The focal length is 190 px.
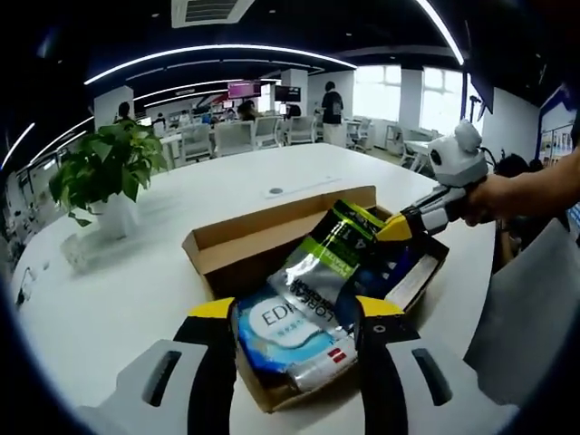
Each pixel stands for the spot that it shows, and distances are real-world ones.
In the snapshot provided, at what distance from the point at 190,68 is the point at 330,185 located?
19.352 ft

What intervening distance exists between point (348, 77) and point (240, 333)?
6775mm

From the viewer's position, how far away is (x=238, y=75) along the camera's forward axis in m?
5.08

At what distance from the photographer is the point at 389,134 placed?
4.49 metres

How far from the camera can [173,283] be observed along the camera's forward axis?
26.5 centimetres

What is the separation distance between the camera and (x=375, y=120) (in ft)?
15.35

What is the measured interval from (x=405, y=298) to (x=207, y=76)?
275.91 inches

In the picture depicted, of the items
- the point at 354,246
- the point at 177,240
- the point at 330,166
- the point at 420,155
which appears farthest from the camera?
the point at 420,155

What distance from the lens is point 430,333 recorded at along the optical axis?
7.25 inches

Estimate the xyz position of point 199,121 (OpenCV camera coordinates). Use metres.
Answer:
(-2.780, -2.693, 4.520)

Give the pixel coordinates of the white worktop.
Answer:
[118,290]

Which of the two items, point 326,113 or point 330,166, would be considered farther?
point 326,113

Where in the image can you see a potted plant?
(97, 172)

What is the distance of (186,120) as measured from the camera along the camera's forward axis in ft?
14.89

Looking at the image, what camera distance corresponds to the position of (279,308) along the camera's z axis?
21.3cm

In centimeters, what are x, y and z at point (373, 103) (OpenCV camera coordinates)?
(226.6, -328.9, 460.8)

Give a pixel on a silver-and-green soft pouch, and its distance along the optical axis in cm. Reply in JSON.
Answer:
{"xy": [324, 263], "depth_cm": 22.0}

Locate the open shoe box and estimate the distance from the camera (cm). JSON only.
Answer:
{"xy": [214, 246], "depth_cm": 31.8}

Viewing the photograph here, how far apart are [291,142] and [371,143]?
2781 millimetres

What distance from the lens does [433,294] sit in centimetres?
24.0

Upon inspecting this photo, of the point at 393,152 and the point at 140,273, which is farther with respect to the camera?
the point at 393,152
